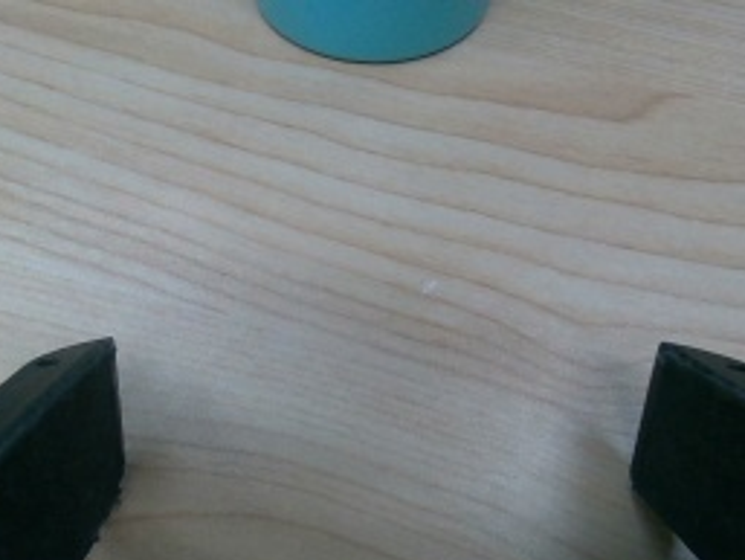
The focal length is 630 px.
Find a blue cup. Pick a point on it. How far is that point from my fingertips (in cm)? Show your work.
Where the fingertips would meet: at (364, 384), depth ≈ 11.2 cm
Blue cup: at (352, 30), depth ≈ 13.6 cm
Forward = object depth - fingertip depth = 13.6 - 11.2 = 2.4 cm
Right of the fingertips ≈ -0.1 cm
Down from the fingertips ≈ -7.5 cm
Total distance = √(forward² + right² + down²) = √(2.4² + (-0.1)² + (-7.5)²) = 7.9 cm
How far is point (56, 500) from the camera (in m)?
0.069
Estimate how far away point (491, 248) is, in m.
0.119
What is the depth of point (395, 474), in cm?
9.9
